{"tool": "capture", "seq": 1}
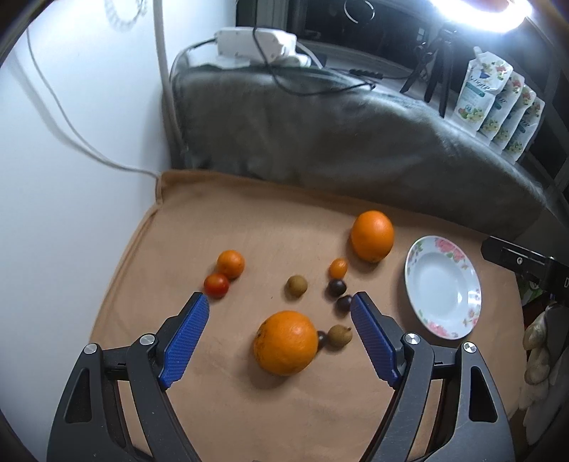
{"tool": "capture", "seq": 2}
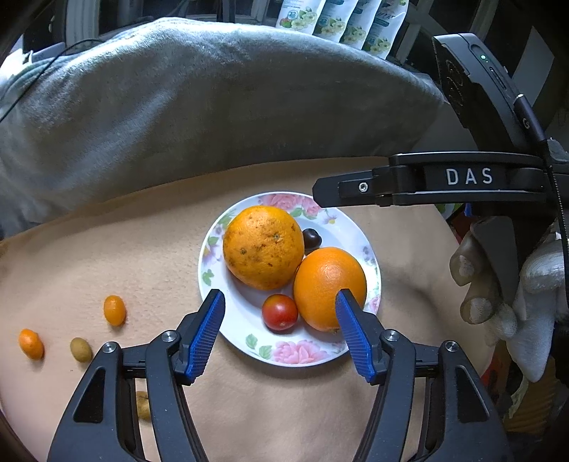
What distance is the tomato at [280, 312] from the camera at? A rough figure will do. 18 cm.
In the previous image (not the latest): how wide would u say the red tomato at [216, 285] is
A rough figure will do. That'd be about 3 cm.
